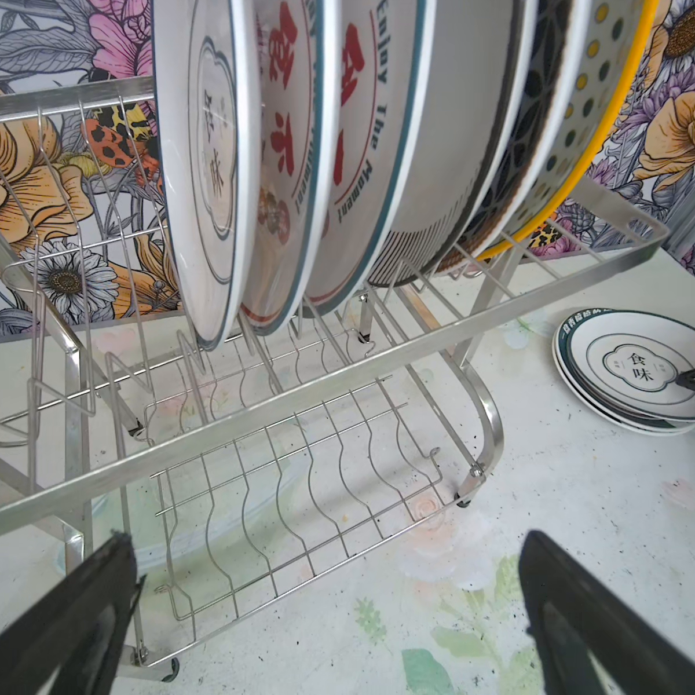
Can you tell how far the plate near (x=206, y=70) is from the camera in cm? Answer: 17.0 cm
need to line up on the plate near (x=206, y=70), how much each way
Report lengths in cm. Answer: left 5.1 cm, up 10.7 cm
